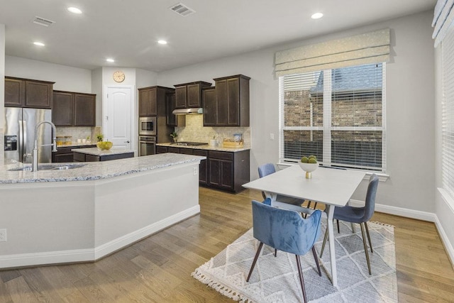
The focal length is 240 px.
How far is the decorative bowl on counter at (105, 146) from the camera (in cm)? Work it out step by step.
Endpoints: (96, 145), (112, 145)
True span ≈ 29.2 cm
Apparent span = 112 - 96 = 16 px
Distance = focal length · true span / apparent span = 240 · 29.2 / 16 = 438.0 cm
